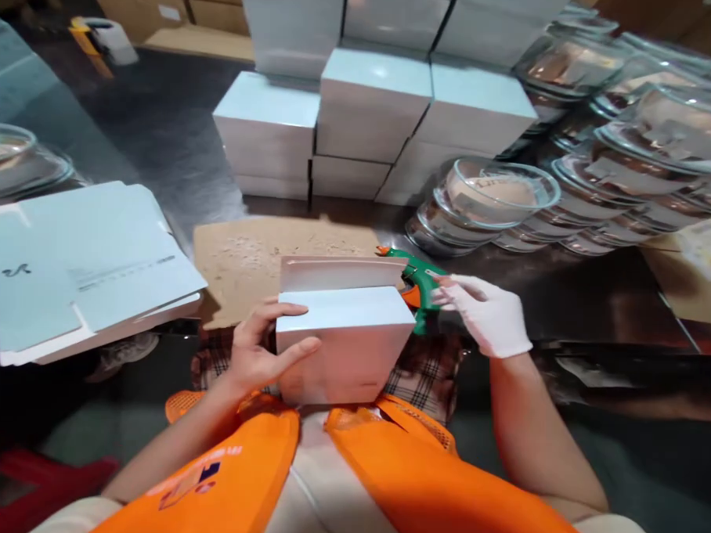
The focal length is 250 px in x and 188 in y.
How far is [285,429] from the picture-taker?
0.265m

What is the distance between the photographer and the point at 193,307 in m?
0.368

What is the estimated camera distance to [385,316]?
0.836 ft

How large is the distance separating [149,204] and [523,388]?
60.5cm

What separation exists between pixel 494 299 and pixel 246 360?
27.8 centimetres

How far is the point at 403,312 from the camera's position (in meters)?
0.263

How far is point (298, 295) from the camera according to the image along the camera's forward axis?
0.870 feet

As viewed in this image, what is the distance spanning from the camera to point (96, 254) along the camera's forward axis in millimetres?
318

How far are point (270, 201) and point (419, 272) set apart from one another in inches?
14.12

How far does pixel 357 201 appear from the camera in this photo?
0.577 m

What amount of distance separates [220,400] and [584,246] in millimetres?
759

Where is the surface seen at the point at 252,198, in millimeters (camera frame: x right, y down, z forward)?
(-220, -192, 517)

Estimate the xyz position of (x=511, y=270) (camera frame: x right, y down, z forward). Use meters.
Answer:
(0.417, 0.014, 0.698)

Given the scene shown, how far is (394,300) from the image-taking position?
0.902ft

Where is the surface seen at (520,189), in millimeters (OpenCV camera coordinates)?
(238, -148, 378)

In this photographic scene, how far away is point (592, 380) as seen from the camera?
120.1 centimetres

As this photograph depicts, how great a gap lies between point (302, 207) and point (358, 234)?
5.95 inches

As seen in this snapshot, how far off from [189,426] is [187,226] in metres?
0.446
